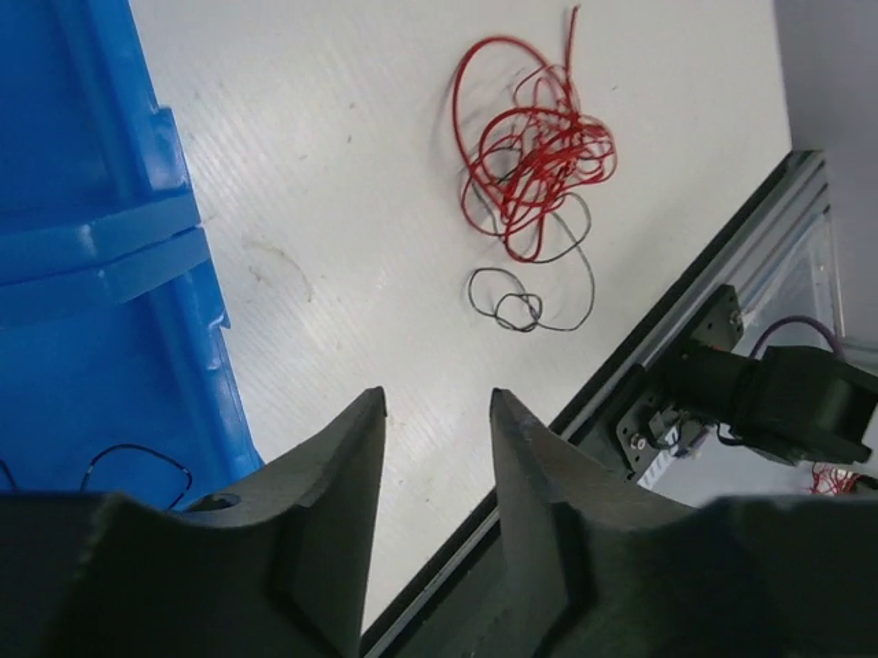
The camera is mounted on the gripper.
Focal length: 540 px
The approach depth from the fingertips to the blue bin at (x=120, y=398) is about 49 millimeters.
